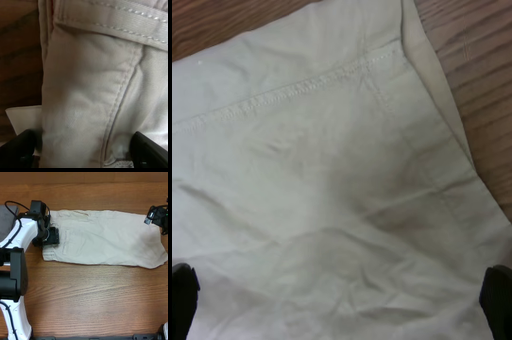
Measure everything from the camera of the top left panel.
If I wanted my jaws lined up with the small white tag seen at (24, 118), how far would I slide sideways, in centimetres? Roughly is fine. I'd say 3 cm to the left.
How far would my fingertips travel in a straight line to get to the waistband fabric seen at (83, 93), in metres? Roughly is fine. About 0.04 m straight-line.
